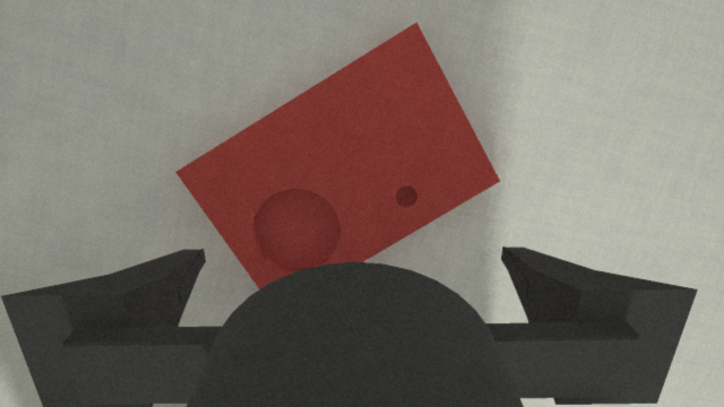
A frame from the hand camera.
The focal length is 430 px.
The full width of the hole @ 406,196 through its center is 9 mm.
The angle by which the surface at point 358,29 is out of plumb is 90 degrees.
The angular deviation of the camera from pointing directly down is 13 degrees.
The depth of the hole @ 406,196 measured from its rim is 4 mm.
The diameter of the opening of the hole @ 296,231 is 35 mm.
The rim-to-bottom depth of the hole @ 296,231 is 5 mm.
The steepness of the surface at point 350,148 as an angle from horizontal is 0 degrees.
